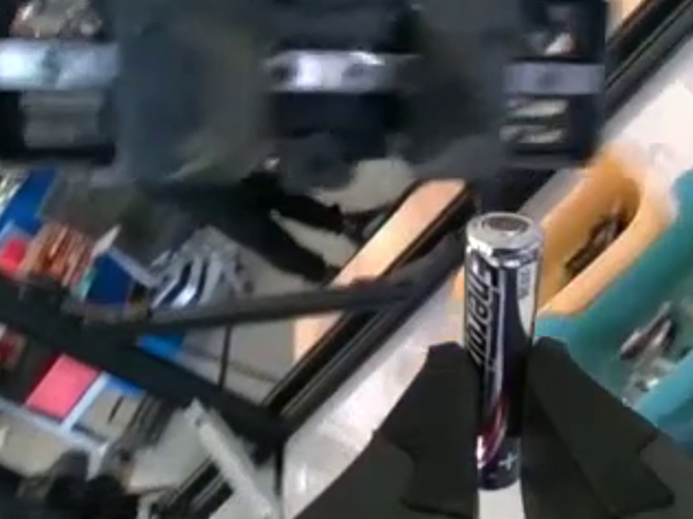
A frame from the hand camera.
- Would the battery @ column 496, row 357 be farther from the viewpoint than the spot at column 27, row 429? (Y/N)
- N
